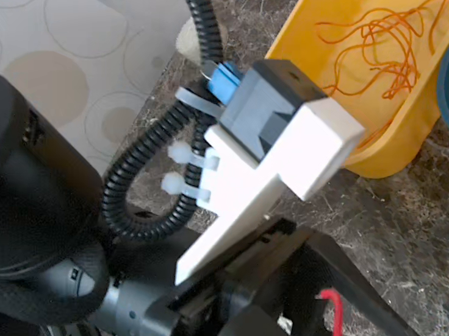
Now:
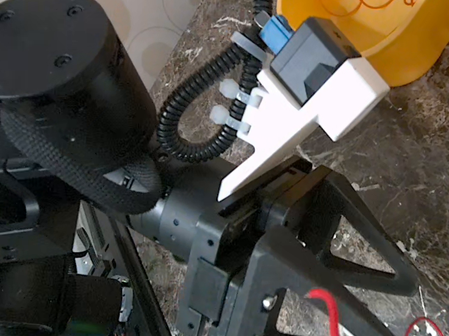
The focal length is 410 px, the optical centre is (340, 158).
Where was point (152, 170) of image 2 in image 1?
moved
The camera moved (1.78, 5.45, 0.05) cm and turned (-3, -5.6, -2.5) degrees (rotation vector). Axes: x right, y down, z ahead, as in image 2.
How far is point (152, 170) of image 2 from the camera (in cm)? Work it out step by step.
In image 1: it moved, so can't triangulate
Depth by eye ≈ 20.8 cm
